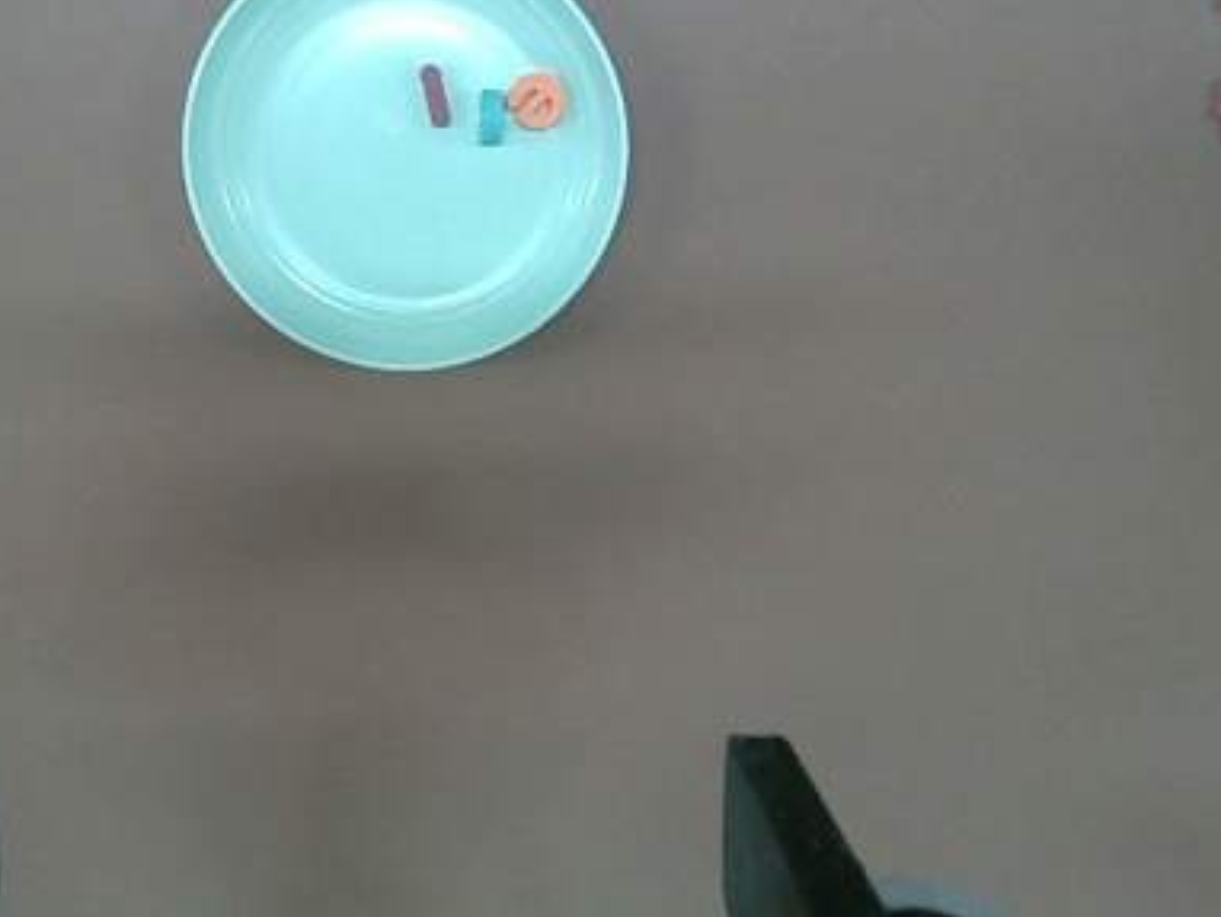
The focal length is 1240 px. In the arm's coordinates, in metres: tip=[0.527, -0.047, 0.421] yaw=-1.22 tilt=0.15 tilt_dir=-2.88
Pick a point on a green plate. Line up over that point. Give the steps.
Green plate: pixel (401, 241)
Spot straight below the gripper: (431, 214)
Error right in the image ≈ -0.014 m
Error up in the image ≈ -0.012 m
Image right, in the arm's axes = (cos(yaw), sin(yaw)) = (cos(-1.22), sin(-1.22)) = (0.344, -0.939)
Image up, in the arm's axes = (-sin(yaw), cos(yaw)) = (0.939, 0.344)
Move = error right × image right + error up × image up = -0.014 × (0.344, -0.939) + (-0.012) × (0.939, 0.344) = (-0.016, 0.009) m
Target = tip + move = (0.527, -0.047) + (-0.016, 0.009) = (0.511, -0.038) m
Distance to move = √((-0.016)² + 0.009²) = 0.018 m
Already lined up (within 0.02 m)? 0.018 < 0.02, so yes
